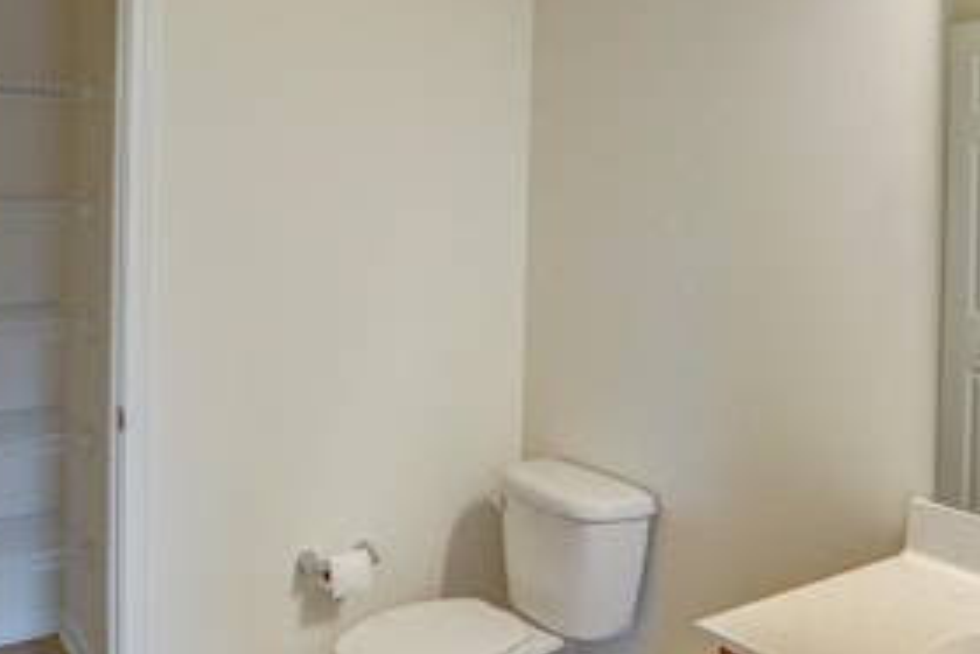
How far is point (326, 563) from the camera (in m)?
2.635
